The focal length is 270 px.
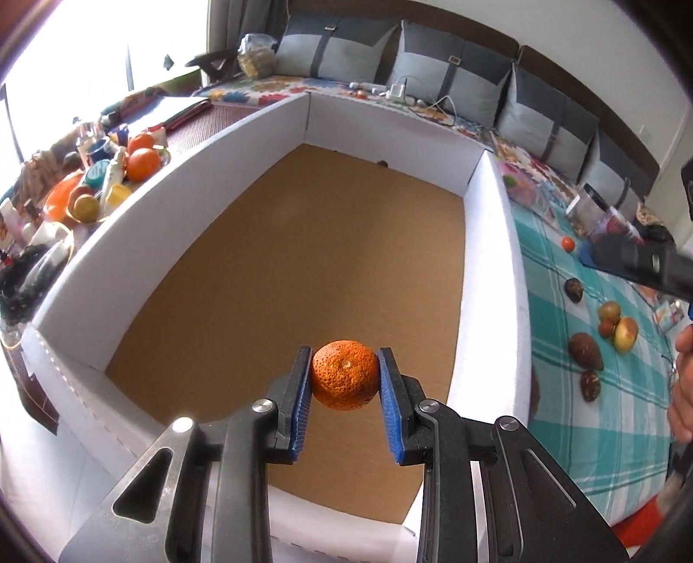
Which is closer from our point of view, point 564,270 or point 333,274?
point 333,274

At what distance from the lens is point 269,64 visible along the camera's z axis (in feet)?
3.044

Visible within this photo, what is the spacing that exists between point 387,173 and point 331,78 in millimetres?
1007

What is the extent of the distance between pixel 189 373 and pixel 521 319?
0.251 metres

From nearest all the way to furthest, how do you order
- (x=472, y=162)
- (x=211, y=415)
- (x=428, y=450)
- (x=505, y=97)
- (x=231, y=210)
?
(x=428, y=450)
(x=211, y=415)
(x=231, y=210)
(x=472, y=162)
(x=505, y=97)

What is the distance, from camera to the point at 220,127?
58.3 centimetres

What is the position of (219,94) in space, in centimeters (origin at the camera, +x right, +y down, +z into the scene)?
(-49.8, -77.6, 78.8)

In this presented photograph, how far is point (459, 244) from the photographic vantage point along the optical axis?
0.326 metres

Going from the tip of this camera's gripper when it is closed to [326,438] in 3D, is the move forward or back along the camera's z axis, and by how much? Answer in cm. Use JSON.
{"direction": "forward", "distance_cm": 4.8}

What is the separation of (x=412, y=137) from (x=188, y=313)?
37.6 centimetres

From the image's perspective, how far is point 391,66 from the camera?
37.80 inches

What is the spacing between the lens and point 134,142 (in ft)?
1.154

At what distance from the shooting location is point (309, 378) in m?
0.103

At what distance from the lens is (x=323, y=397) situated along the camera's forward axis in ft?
0.332

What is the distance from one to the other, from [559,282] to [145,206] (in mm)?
546

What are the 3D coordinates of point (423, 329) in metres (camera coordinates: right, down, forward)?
(0.077, 0.042, 0.246)

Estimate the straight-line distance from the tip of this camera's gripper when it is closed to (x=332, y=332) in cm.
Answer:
9.9

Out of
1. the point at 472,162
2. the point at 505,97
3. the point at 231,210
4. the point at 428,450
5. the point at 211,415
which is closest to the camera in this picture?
the point at 428,450

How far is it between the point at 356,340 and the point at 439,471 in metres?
0.179

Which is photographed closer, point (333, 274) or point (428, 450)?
point (428, 450)

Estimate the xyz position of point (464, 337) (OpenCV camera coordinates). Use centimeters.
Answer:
(11.5, 4.8, 23.1)

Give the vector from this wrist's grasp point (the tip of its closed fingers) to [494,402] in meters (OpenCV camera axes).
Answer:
(0.092, 0.035, 0.001)

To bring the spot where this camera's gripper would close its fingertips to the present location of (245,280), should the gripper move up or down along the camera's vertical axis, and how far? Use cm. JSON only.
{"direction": "up", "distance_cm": 4.0}

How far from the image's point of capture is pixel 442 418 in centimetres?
7.1

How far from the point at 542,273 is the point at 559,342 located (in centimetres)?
11.8

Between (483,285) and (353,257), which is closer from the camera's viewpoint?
(483,285)

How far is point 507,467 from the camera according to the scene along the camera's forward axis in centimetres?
4.8
